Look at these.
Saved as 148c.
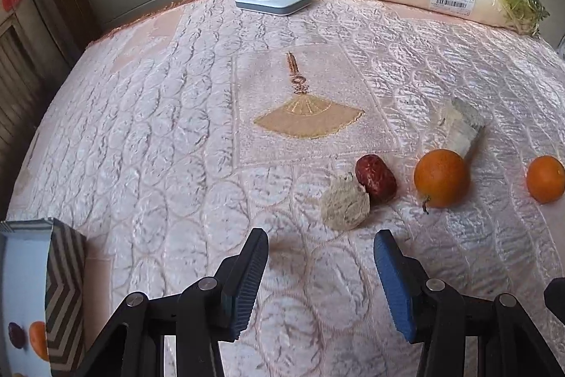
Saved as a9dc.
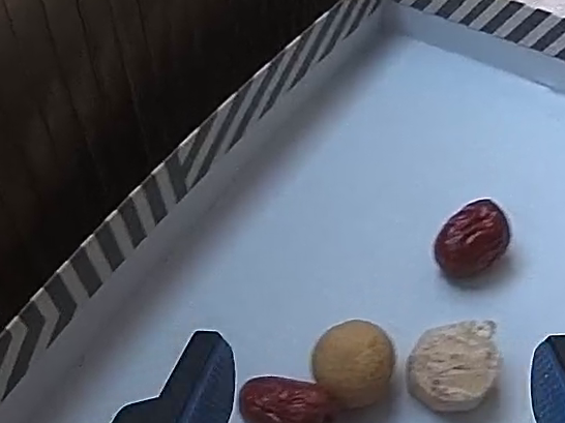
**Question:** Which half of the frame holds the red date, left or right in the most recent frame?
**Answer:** right

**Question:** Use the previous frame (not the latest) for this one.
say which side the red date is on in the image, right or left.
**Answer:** right

